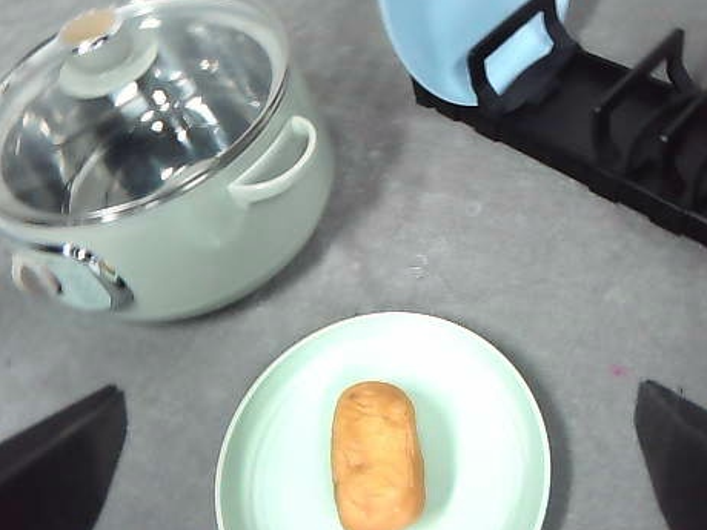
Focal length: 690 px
> How much distance separates the camera from the point at (414, 430)?
It's 40.2 cm away.
> how about the point at (65, 151), is it farther than 30 cm from the camera
True or false?
True
> Quick check: how far is the point at (414, 430) from the point at (16, 406)?
approx 31.3 cm
> How much distance separates the camera from the point at (429, 140)?
Maybe 59.8 cm.
> The point at (16, 406) — depth?
53.3 cm.
> the depth at the point at (369, 165)?
It's about 59.8 cm away.
